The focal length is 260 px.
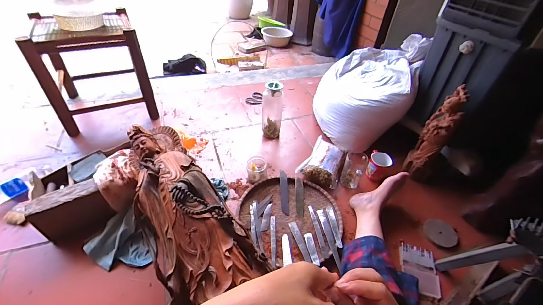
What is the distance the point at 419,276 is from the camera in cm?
71.8

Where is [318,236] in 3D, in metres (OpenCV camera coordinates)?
(0.146, 0.261, 0.793)

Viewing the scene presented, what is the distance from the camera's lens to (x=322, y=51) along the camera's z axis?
210.5cm

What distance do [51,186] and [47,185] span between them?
1.2 centimetres

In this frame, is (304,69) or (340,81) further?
(304,69)

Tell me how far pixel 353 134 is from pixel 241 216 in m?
0.578

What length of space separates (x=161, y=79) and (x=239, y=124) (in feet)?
2.092

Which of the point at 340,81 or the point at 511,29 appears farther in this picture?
the point at 340,81

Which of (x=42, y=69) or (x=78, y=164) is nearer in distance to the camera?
(x=78, y=164)

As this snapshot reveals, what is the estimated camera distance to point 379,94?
1029mm

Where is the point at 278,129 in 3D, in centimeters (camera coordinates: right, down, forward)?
(3.3, -10.3, 115.6)

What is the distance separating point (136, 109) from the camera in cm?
124.0

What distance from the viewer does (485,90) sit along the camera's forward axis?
2.590 feet

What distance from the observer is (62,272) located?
2.287ft

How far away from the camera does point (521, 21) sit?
0.671m

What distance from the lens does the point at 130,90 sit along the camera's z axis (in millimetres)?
1408

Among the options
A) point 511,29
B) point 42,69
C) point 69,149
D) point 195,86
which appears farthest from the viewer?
point 195,86

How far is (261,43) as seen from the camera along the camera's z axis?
2.287 meters

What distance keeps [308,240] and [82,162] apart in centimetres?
78.5

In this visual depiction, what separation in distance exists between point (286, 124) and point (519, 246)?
891mm

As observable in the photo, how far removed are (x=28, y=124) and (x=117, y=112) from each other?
357 millimetres

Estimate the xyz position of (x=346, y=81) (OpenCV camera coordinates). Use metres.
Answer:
(0.340, -0.323, 1.163)

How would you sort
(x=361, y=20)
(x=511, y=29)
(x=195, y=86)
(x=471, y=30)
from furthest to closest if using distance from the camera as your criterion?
(x=361, y=20) > (x=195, y=86) > (x=471, y=30) > (x=511, y=29)
